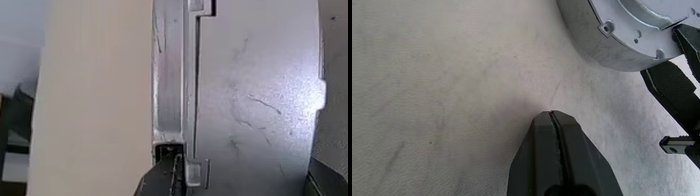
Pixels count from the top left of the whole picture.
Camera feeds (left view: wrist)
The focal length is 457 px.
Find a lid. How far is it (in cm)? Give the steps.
Location: (168, 58)
Endpoints: (152, 72), (322, 72)
Size in the image = 322 - 152 = 170 px
True size ~ 3.3 cm
Depth = focal length * true size / size in the image = 457 * 3.3 / 170 = 8.9 cm
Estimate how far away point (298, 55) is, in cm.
8.2
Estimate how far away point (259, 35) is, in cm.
8.3
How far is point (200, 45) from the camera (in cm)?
8.3
